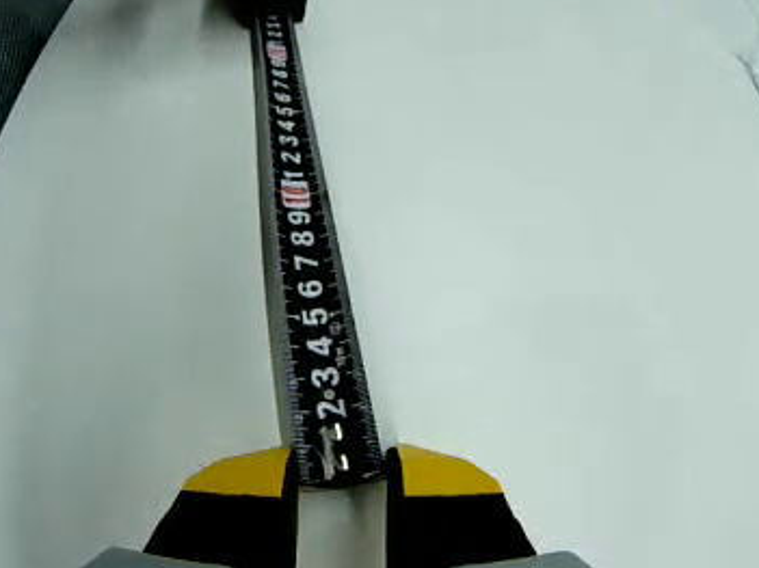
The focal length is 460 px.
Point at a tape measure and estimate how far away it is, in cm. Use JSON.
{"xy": [334, 439], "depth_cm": 11.1}
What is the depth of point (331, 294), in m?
0.144
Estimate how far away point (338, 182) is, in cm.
18.3
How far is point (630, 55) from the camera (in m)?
0.243
